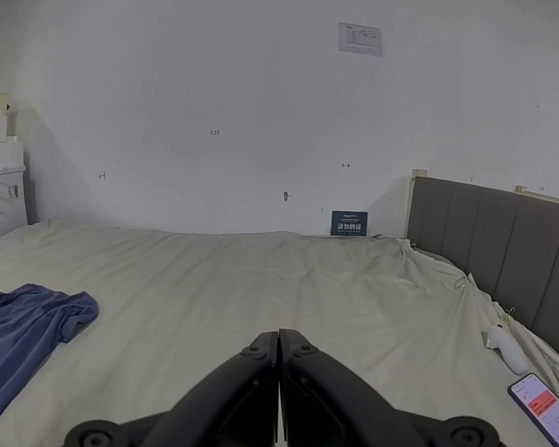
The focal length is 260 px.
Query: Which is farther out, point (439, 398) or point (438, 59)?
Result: Point (438, 59)
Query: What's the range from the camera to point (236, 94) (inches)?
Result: 42.7 inches
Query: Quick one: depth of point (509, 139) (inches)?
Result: 42.6 inches
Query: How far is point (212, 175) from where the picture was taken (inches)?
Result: 46.2 inches
